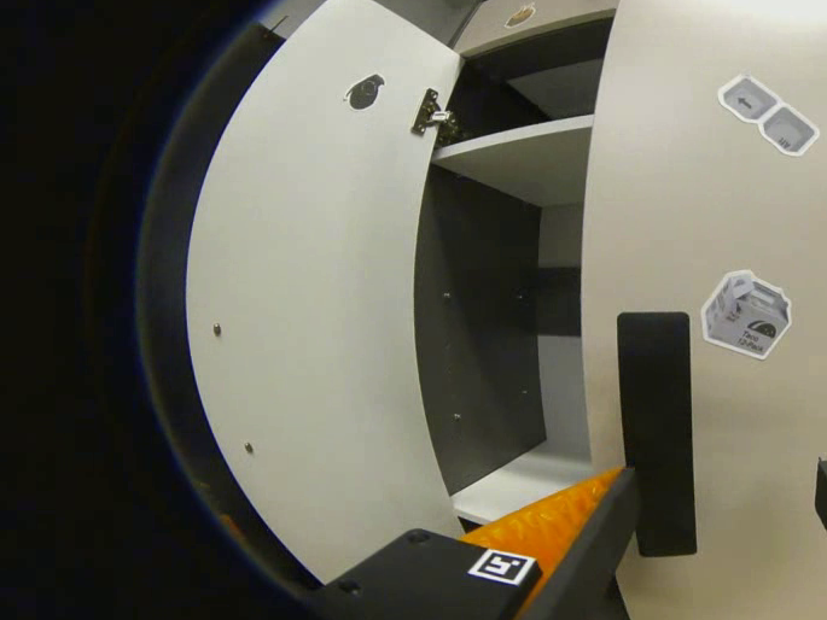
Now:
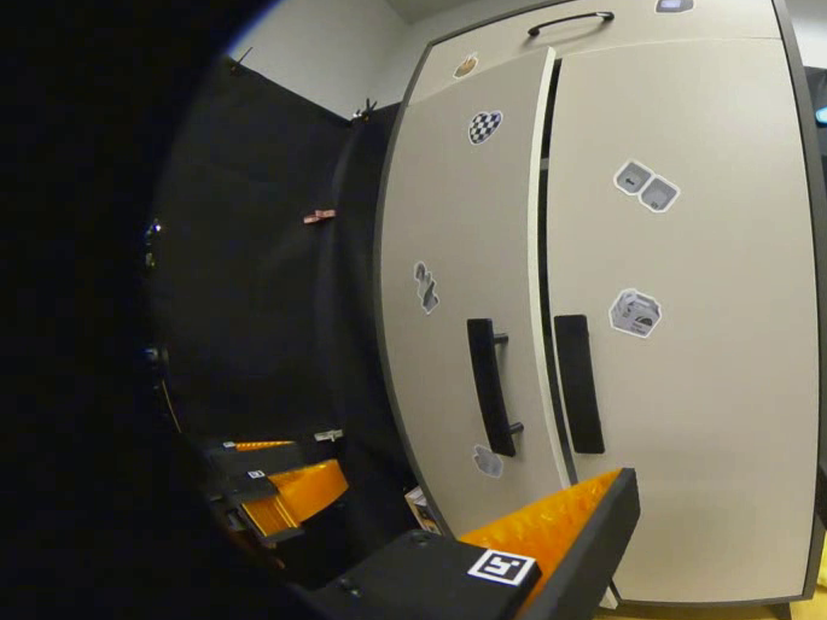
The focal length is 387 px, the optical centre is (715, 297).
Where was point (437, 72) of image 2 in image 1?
[487, 23]
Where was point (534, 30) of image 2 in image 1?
out of view
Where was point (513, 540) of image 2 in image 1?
on the gripper
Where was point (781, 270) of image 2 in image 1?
out of view
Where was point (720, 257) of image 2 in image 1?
out of view
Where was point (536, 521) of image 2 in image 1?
on the gripper
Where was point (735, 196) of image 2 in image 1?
out of view
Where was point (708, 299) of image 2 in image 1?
out of view
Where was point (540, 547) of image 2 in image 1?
on the gripper
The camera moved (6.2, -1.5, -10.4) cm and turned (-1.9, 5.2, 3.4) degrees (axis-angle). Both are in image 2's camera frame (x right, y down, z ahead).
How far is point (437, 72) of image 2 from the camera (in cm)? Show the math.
Match in image 1: (487, 23)
Lens distortion: too large to triangulate
Depth ≈ 35.6 cm
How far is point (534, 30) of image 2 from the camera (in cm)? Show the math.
Match in image 1: out of view, so can't triangulate
Depth ≈ 35.4 cm
